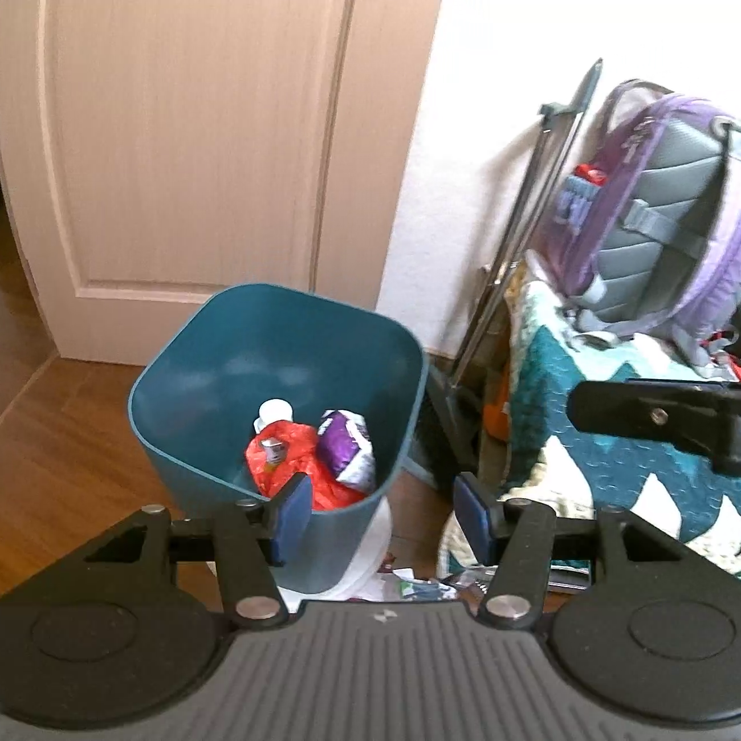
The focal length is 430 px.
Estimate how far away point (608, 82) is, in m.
0.510
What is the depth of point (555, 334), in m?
0.596
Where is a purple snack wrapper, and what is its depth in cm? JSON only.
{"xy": [346, 451], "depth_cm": 38.0}
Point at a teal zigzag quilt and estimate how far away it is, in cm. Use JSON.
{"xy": [617, 456], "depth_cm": 45.6}
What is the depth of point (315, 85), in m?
0.515
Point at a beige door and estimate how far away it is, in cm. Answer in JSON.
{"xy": [189, 142], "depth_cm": 55.8}
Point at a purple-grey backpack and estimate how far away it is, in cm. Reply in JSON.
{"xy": [685, 210], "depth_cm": 45.0}
